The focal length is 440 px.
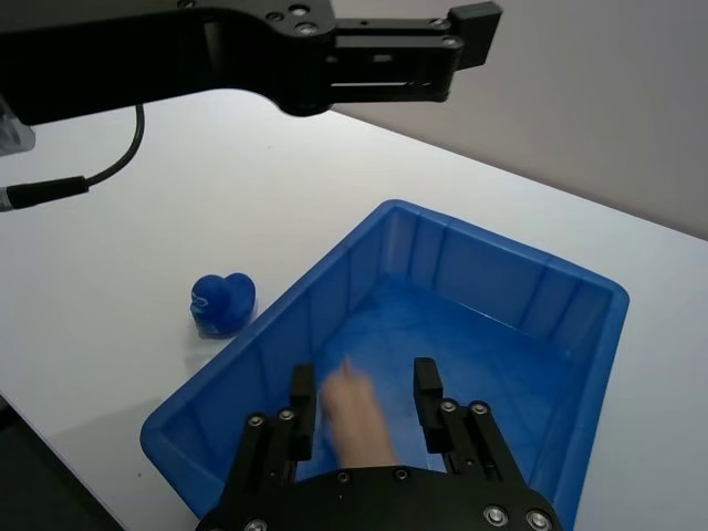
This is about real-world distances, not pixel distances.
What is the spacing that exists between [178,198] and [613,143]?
0.460 meters

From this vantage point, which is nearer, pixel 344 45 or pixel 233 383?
pixel 344 45

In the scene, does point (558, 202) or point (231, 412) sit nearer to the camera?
point (231, 412)

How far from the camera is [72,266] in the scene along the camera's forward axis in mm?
376

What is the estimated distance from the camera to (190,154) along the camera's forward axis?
0.518 meters

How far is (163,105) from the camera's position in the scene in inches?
23.42

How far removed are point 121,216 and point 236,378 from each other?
10.85 inches

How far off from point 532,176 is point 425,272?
0.255 m

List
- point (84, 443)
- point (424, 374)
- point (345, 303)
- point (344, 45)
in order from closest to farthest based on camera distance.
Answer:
point (344, 45)
point (424, 374)
point (84, 443)
point (345, 303)

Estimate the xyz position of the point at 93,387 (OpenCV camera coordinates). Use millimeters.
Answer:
(-174, 83, 292)

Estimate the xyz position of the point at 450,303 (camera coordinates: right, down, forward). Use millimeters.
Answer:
(82, 31, 357)

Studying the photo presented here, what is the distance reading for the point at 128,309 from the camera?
345 mm

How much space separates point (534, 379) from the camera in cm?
30.8

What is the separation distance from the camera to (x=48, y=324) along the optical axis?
0.329 meters

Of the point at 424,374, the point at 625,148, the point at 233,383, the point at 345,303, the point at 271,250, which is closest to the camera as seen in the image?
the point at 424,374

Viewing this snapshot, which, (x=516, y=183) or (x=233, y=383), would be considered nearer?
(x=233, y=383)

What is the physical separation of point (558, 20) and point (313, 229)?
1.044 feet

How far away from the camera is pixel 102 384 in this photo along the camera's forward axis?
0.294 m

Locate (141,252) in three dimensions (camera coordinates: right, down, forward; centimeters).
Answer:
(-19.0, -1.2, 39.3)

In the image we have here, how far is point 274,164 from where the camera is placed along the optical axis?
515 mm

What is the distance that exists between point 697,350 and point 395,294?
23.9 cm

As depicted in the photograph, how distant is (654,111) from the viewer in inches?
16.51

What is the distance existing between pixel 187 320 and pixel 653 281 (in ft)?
1.335
